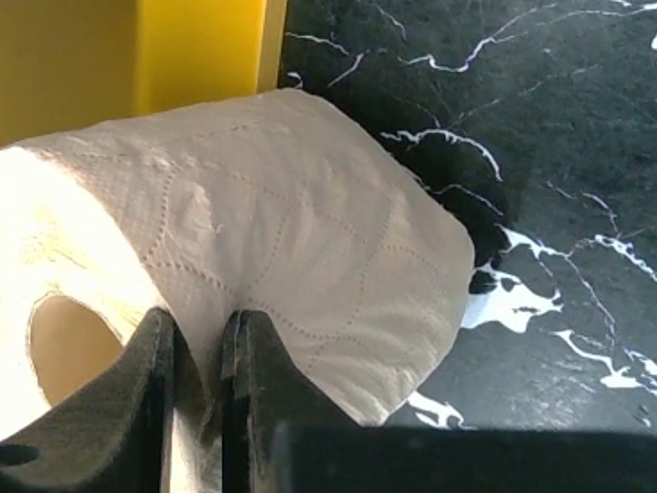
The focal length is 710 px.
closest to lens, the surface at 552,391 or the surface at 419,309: surface at 419,309
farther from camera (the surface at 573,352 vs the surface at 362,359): surface at 573,352
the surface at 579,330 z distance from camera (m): 0.218
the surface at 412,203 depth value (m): 0.196
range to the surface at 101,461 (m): 0.066
